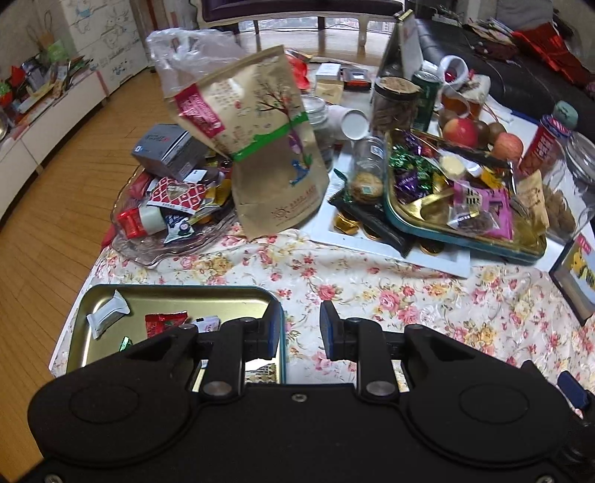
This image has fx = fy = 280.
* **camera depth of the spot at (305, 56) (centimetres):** 59.6
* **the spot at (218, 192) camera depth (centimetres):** 41.0
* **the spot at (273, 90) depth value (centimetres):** 32.1
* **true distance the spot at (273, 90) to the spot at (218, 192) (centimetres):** 17.5
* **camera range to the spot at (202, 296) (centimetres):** 33.4
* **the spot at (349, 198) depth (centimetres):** 37.6
